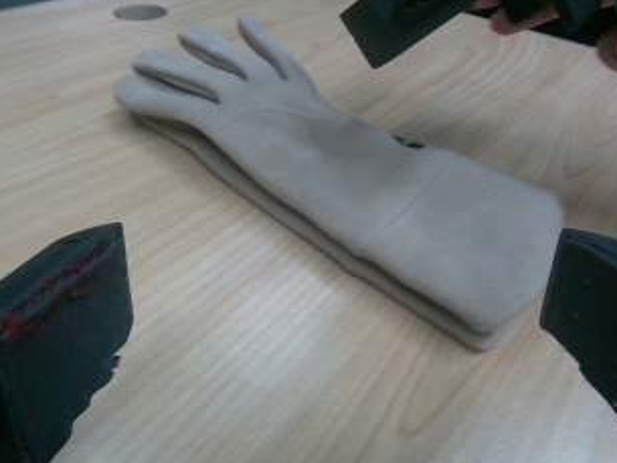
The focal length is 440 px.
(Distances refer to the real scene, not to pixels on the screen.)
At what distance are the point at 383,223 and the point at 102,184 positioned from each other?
5.52 inches

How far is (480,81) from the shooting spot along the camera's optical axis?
1.106 ft

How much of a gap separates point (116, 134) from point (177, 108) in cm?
5.0

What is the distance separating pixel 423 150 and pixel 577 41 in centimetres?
33.4

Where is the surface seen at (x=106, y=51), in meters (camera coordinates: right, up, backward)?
(-0.160, 0.142, -0.339)

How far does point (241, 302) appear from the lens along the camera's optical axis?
0.17 metres

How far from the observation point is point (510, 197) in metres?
0.19

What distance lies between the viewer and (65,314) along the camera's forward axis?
0.07 m

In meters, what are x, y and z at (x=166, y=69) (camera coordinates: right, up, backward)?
(-0.078, 0.089, -0.239)

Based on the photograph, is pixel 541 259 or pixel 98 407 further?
pixel 541 259

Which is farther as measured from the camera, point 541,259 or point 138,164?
point 138,164

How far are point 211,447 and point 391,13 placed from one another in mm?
155

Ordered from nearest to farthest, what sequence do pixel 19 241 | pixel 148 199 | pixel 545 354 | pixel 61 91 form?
pixel 545 354 < pixel 19 241 < pixel 148 199 < pixel 61 91

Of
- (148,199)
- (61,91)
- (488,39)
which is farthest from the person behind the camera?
(488,39)

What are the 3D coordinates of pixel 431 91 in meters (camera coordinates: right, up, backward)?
(0.089, 0.101, -0.319)

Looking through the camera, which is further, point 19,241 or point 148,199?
point 148,199

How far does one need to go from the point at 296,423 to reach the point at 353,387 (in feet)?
0.07

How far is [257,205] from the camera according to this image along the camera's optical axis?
0.21m

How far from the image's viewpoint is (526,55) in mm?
382

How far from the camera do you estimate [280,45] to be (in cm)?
24.4

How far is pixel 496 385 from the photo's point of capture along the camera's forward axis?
15.2 centimetres

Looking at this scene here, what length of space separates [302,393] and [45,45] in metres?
0.35

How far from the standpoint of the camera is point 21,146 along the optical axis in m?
0.24
